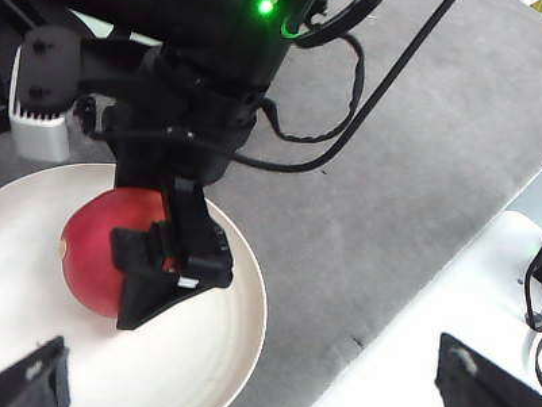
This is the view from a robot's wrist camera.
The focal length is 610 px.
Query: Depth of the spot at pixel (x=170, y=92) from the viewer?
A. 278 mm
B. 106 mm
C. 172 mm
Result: A
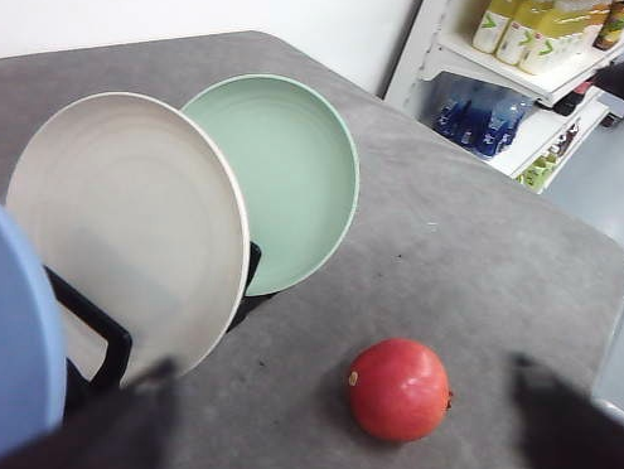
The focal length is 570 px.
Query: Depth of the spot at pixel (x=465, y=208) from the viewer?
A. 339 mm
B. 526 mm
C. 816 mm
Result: C
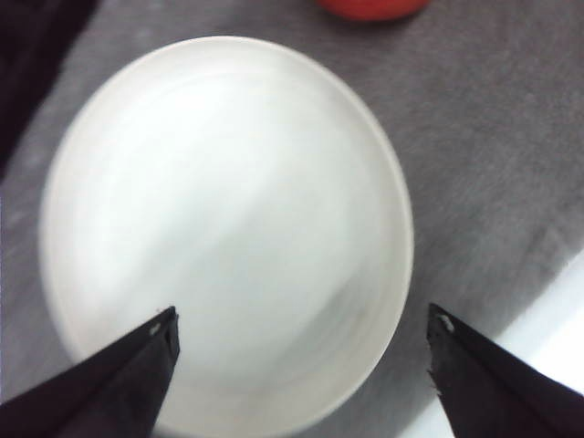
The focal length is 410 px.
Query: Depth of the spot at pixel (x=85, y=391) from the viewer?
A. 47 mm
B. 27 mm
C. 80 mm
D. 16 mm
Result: C
